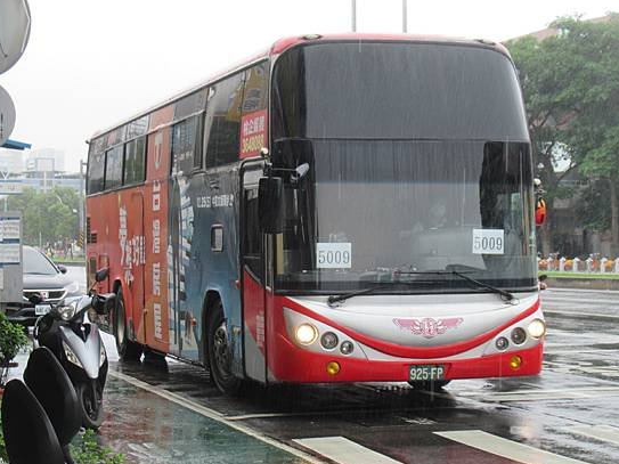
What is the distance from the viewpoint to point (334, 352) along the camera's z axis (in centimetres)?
1054

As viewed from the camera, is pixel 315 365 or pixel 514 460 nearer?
pixel 514 460

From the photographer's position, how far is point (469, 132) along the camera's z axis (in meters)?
11.1

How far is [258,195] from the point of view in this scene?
10.9 meters

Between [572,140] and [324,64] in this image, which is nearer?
[324,64]

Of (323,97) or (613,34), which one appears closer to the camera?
(323,97)

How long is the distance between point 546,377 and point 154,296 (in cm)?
497

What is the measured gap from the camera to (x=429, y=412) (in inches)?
456

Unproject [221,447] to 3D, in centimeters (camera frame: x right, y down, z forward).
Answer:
(-67, 165, 952)

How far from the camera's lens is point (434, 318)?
10.7 m

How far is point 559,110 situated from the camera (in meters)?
66.7

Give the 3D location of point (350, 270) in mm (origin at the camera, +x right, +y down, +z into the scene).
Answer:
(354, 334, 10685)

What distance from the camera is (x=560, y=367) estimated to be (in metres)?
15.5

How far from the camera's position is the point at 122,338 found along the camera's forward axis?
1774cm

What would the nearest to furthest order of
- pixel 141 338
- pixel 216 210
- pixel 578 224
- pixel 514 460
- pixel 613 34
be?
pixel 514 460
pixel 216 210
pixel 141 338
pixel 613 34
pixel 578 224

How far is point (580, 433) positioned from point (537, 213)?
2.34m

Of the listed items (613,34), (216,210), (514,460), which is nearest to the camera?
(514,460)

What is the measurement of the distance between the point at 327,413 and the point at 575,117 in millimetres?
57852

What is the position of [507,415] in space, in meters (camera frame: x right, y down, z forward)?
(1.81, 1.67, 11.28)

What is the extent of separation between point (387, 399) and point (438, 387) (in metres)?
0.87

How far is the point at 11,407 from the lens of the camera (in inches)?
137

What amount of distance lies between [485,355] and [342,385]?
3.37 m

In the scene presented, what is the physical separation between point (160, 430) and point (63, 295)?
12.7m
